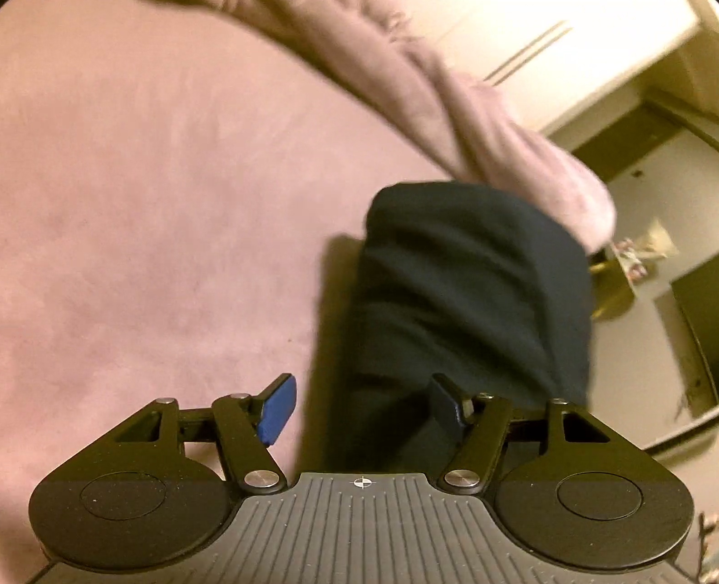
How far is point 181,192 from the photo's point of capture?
23.3 centimetres

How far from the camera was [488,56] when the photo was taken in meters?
1.553

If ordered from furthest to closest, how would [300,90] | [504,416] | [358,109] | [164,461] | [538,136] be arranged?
[538,136]
[358,109]
[300,90]
[504,416]
[164,461]

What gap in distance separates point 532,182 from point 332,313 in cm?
52.2

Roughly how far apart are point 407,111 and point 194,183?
0.436m

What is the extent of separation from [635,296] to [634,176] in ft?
4.222

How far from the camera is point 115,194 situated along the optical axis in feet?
0.632

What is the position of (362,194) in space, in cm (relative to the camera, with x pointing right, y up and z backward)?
(0.4, 11.6, -39.4)

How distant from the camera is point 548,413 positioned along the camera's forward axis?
8.1 cm

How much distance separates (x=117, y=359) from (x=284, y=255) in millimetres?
156

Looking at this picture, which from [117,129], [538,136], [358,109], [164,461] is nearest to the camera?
[164,461]

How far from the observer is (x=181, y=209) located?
0.227 metres

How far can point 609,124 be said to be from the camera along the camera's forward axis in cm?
265.4

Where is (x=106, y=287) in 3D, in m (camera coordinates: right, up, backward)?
(-0.154, 0.004, -0.165)

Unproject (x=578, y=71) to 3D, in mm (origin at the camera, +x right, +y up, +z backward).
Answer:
(1326, 1355, -1411)

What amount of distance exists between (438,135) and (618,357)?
1907 mm

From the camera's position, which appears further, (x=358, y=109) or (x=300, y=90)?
(x=358, y=109)

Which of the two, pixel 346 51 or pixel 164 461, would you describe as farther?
pixel 346 51

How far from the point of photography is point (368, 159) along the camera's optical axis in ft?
1.475

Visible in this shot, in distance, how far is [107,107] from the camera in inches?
8.37

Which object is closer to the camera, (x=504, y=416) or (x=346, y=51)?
(x=504, y=416)

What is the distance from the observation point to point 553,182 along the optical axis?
578 millimetres

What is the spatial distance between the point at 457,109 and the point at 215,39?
43.9 cm
